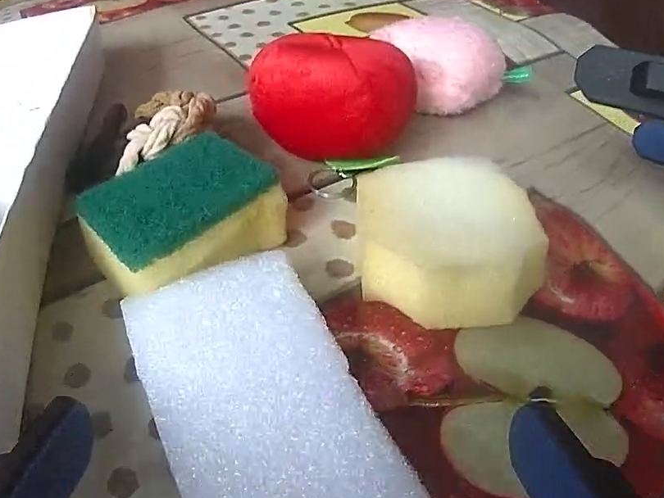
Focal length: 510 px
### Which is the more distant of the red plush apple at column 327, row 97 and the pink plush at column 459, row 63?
The pink plush sits farther back.

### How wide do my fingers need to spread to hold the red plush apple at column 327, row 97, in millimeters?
The red plush apple at column 327, row 97: about 65 millimeters.

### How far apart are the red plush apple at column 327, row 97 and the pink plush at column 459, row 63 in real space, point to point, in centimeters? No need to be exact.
Approximately 8 centimeters.

